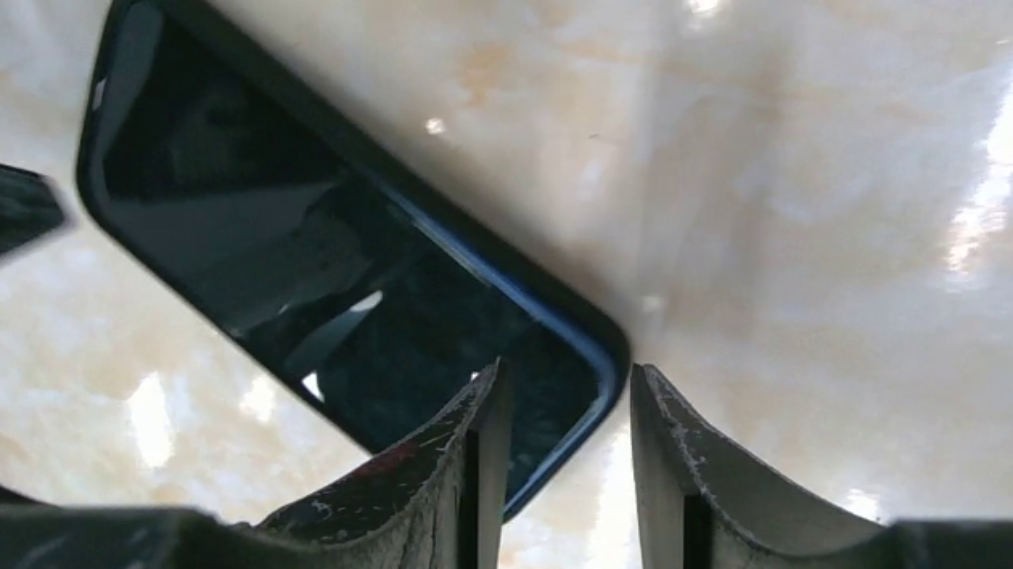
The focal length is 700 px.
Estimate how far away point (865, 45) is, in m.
0.128
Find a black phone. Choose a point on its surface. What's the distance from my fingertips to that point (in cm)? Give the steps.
Where the fingertips would meet: at (570, 378), depth ≈ 14.9 cm
Black phone: at (340, 269), depth ≈ 17.4 cm
Forward = object depth − fingertip depth = 17.4 − 14.9 = 2.5 cm
Right of the fingertips ≈ -5.8 cm
Down from the fingertips ≈ -2.4 cm
Distance = √(forward² + right² + down²) = √(2.5² + (-5.8)² + (-2.4)²) = 6.8 cm
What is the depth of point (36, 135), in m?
0.201
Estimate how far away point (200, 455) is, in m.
0.242
